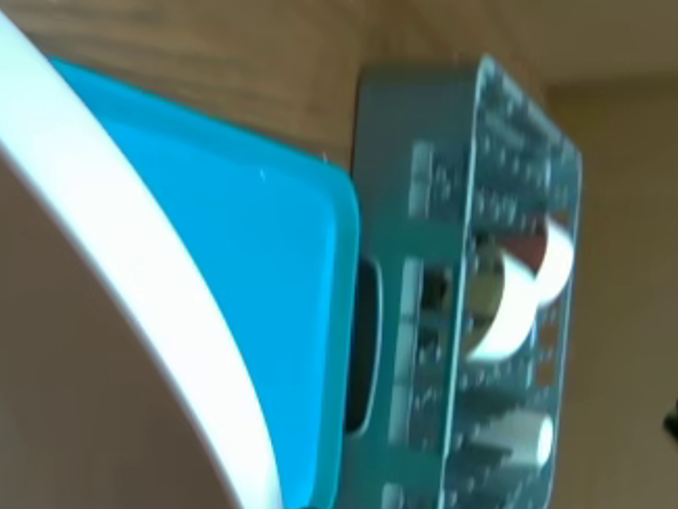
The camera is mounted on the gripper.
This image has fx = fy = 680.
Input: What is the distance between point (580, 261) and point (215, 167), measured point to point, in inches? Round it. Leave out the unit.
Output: 35
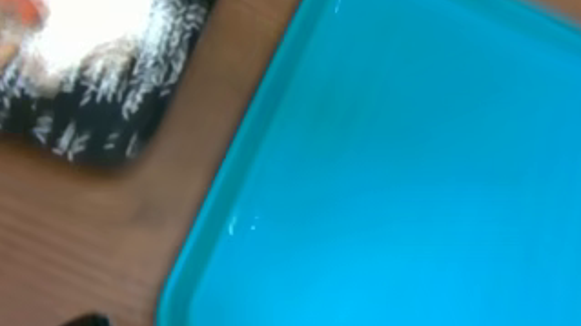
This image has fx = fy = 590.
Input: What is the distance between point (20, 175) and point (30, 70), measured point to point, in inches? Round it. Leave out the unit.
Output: 2
